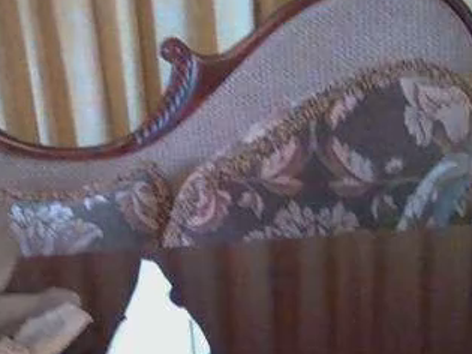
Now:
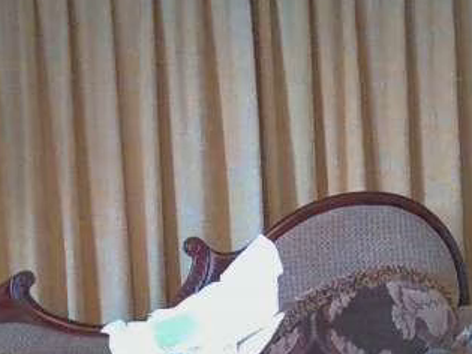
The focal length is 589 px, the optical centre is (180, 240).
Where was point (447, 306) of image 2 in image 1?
[469, 105]
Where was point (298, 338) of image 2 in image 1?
[295, 150]
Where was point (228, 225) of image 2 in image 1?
[213, 24]
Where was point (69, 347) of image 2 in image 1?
[37, 173]
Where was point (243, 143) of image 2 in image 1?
out of view
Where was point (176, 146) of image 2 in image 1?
out of view
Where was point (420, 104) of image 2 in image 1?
out of view
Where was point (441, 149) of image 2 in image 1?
out of view
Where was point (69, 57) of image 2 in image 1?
out of view
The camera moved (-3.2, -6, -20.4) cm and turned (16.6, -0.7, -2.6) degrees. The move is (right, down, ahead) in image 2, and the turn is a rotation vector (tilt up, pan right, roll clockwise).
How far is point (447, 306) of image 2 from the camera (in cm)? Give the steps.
Match in image 1: (469, 105)
Lens distortion: small
With the camera's turn undone = (469, 105) rotated by (-16.6, 0.7, 2.6) degrees = (474, 291)
Shift in x = 474 - 447 = 27 px
Pixels from centre = 474 - 180 = 294 px
Depth = (focal length * move right - pixels from centre * move ahead) / shift = (589 * (-3.2) - 294 * (-20.4)) / 27 = (-1884.8 - (-5997.6)) / 27 = 4112.8 / 27 = 152.3 cm
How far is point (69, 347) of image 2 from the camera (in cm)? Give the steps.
Match in image 1: (37, 173)
Lens distortion: small
With the camera's turn undone = (37, 173) rotated by (-16.6, 0.7, 2.6) degrees = (43, 339)
Shift in x = 43 - 69 = -26 px
Pixels from centre = 43 - 180 = -137 px
Depth = (focal length * move right - pixels from centre * move ahead) / shift = (589 * (-3.2) - (-137) * (-20.4)) / (-26) = (-1884.8 - 2794.8) / (-26) = -4679.6 / (-26) = 180.0 cm
